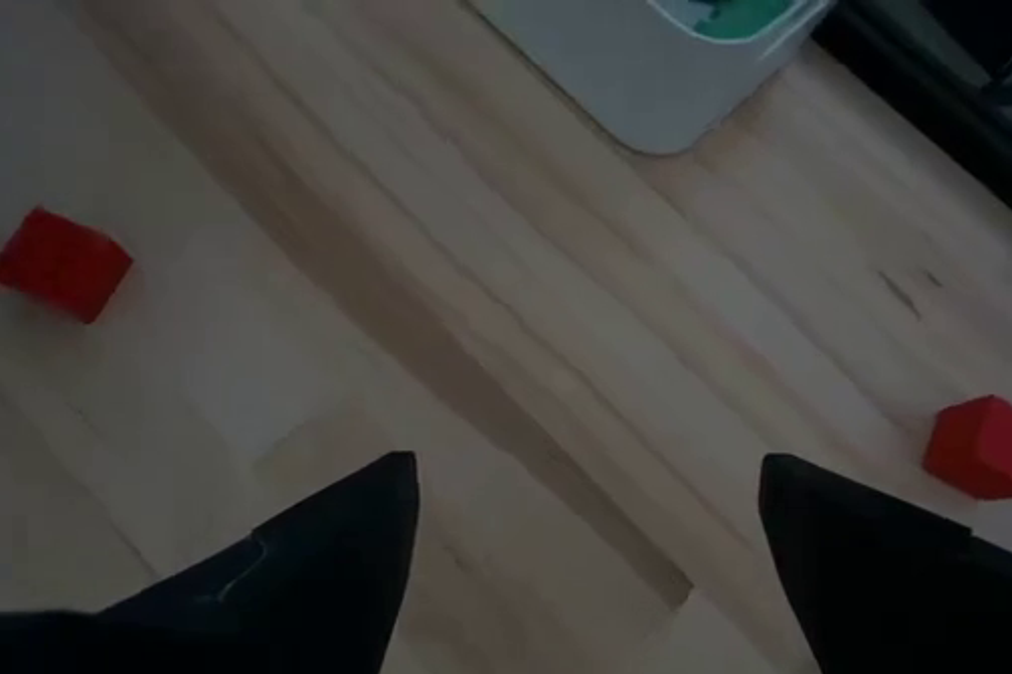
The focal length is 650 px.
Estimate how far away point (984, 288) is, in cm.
30.8
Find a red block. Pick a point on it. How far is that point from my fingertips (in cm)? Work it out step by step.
Where the fingertips would meet: pixel (598, 476), depth ≈ 10.9 cm
Red block: pixel (59, 262), depth ≈ 23.9 cm
Forward = object depth − fingertip depth = 23.9 − 10.9 = 13.0 cm
Right of the fingertips ≈ -18.6 cm
Down from the fingertips ≈ -5.6 cm
Distance = √(forward² + right² + down²) = √(13.0² + (-18.6)² + (-5.6)²) = 23.4 cm
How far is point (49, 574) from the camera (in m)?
0.228
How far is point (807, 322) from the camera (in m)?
0.292
